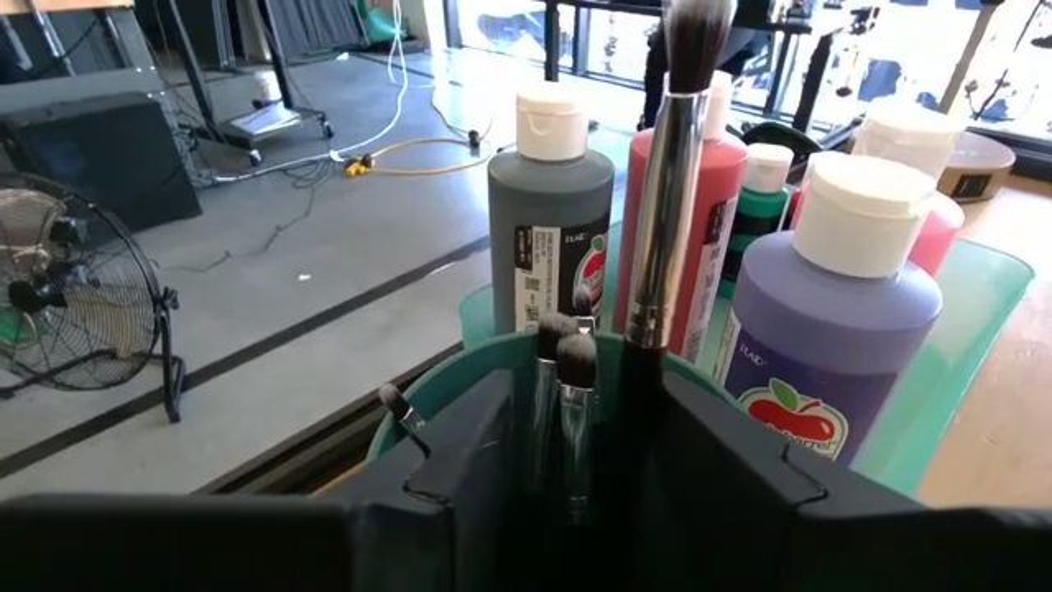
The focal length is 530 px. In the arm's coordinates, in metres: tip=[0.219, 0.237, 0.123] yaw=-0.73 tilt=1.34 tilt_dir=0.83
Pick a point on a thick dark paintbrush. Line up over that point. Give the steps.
Thick dark paintbrush: pixel (668, 181)
Spot straight below the gripper: (580, 394)
Gap right in the image: about 0.011 m
Gap up in the image: about -0.002 m
Image right, in the arm's axes = (cos(yaw), sin(yaw)) = (cos(-0.73), sin(-0.73)) = (0.745, -0.667)
Image up, in the arm's axes = (-sin(yaw), cos(yaw)) = (0.667, 0.745)
Move = gap right * image right + gap up * image up = 0.011 * (0.745, -0.667) + (-0.002) * (0.667, 0.745) = (0.007, -0.009) m
New position = tip + move = (0.219, 0.237) + (0.007, -0.009) = (0.226, 0.228) m
Distance to move = sqrt(0.007^2 + (-0.009)^2) = 0.011 m
Already lined up (within 0.02 m)? 0.011 < 0.02, so yes
